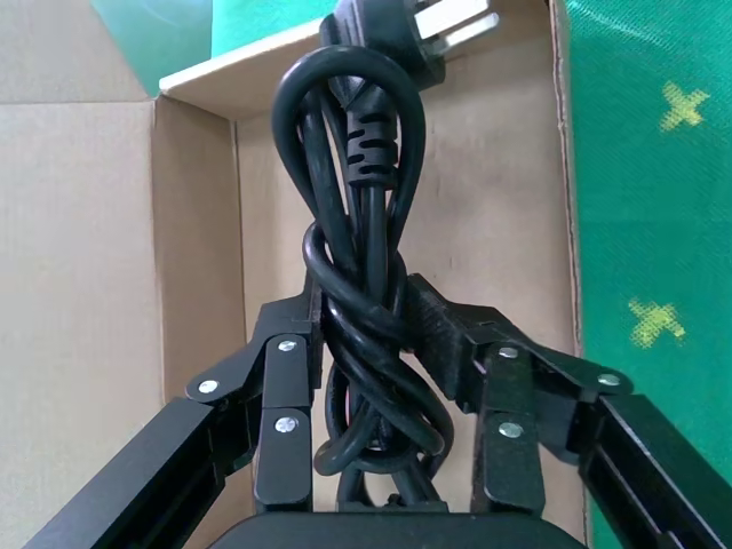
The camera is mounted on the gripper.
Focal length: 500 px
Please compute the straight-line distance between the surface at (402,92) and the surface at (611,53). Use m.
0.107 meters
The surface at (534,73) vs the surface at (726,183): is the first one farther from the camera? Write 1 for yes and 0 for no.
1
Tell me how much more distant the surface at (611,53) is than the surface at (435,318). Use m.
0.045 meters
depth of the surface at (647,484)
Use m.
0.094 meters
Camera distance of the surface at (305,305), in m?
0.142 meters
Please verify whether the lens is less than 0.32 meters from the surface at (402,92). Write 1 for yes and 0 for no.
1
